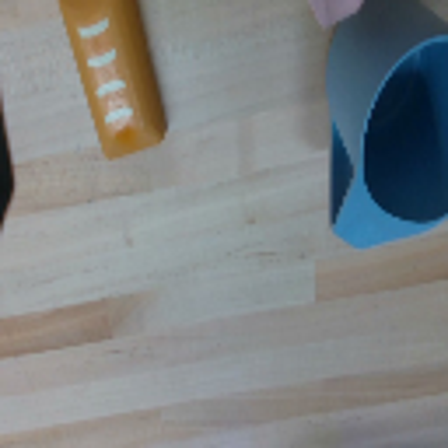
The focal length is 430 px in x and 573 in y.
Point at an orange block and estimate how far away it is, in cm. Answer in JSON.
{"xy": [113, 71], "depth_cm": 29.1}
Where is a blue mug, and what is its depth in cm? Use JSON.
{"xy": [393, 148], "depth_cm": 30.6}
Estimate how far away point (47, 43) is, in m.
0.309
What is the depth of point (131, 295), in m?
0.390
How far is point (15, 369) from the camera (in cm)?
41.8
